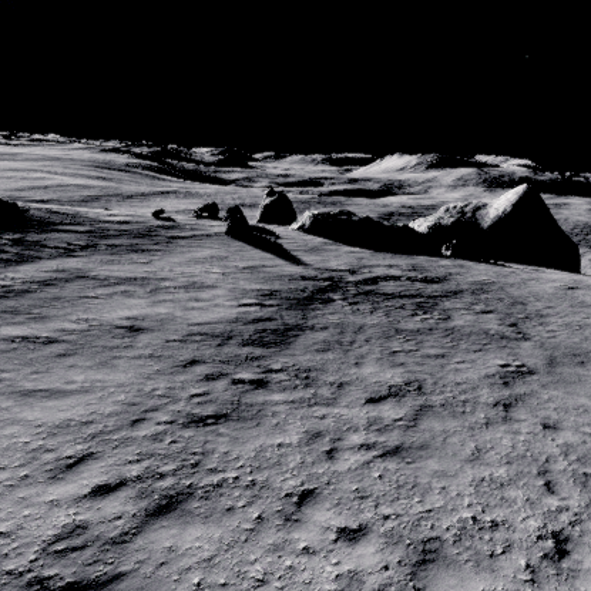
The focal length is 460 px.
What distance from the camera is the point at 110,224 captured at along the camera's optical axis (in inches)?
1127

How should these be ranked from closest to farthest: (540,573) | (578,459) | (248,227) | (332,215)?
1. (540,573)
2. (578,459)
3. (248,227)
4. (332,215)

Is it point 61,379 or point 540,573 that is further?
point 61,379

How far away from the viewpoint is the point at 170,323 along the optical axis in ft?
51.1

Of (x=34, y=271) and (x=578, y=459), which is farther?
(x=34, y=271)

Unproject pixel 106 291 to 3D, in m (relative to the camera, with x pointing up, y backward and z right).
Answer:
(0.30, -18.13, -6.93)

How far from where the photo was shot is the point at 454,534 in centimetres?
748

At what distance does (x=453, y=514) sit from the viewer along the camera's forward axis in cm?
788

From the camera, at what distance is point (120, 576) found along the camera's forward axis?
6929mm

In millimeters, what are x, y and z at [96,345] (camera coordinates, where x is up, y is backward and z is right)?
(-1283, -13890, -5481)

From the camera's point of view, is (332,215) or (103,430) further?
(332,215)

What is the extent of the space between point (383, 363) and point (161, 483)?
6.84 metres

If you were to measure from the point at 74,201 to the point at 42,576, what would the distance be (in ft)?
251

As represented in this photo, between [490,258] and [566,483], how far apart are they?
2723 cm

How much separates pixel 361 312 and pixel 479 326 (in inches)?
173

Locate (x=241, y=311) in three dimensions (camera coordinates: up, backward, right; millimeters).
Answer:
(-463, -16879, -1829)

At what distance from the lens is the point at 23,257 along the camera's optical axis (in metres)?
21.3

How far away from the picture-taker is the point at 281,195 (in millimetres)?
55650

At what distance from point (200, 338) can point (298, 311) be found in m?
3.97

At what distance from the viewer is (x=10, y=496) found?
8368mm

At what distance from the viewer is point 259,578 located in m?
6.83

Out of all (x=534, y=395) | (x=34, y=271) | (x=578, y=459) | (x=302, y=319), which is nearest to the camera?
(x=578, y=459)

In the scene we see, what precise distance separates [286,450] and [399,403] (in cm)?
321
